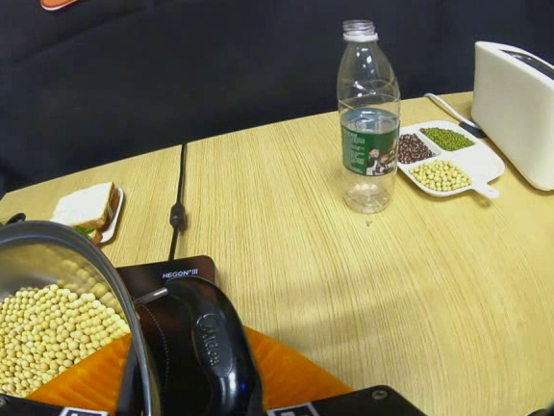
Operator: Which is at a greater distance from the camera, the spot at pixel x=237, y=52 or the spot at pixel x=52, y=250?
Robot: spot at pixel x=237, y=52
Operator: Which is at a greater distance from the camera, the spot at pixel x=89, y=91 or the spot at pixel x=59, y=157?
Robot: spot at pixel x=59, y=157
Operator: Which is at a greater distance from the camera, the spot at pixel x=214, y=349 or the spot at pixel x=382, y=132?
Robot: spot at pixel x=382, y=132
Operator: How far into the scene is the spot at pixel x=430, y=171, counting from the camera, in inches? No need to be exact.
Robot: 14
